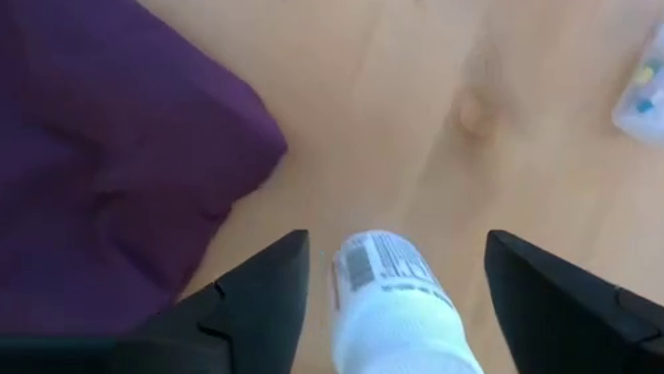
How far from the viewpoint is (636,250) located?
0.23 metres

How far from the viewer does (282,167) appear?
0.687 feet

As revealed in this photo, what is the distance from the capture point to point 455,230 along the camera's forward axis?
0.730 ft

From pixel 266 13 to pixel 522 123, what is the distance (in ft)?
0.45

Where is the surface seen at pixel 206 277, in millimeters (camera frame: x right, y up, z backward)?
(-62, -45, -216)

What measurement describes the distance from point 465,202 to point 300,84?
102 mm

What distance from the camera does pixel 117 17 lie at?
15.9 cm

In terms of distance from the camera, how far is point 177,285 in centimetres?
19.8

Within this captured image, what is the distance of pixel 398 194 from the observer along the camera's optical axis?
216mm

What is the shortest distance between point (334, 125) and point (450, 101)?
59 millimetres

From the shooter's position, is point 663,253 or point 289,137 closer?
point 289,137

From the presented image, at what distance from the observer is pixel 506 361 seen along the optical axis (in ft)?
0.79

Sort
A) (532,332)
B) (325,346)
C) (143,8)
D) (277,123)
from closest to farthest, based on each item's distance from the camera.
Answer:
(532,332) < (143,8) < (277,123) < (325,346)

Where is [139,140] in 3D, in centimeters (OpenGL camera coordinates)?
(-7.5, 1.8, -16.8)

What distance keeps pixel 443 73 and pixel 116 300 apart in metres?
0.18

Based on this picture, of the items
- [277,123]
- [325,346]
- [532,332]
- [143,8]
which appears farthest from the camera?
[325,346]

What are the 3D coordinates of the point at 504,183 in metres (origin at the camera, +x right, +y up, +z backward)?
(0.090, 0.002, -0.220)

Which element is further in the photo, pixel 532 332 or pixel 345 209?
pixel 345 209

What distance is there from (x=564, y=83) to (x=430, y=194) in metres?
0.09

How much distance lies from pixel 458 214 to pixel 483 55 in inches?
3.18

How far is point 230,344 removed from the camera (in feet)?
0.20

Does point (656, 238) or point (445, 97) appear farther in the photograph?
point (656, 238)

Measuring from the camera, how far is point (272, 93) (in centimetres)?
20.2
